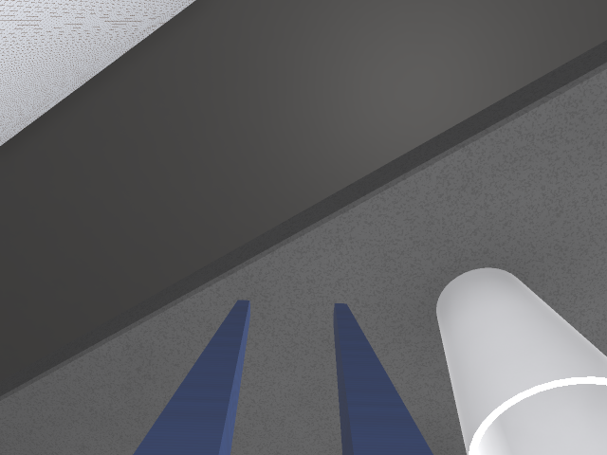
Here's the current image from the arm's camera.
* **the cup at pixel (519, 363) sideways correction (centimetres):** right 8.3
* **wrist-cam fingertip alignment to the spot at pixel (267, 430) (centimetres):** left 2.0, down 16.6
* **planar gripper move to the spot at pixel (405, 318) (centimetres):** right 6.1, down 7.5
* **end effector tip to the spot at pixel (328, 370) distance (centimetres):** 14.2
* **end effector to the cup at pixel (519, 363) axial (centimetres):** 0.9
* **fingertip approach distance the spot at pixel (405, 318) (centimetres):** 8.5
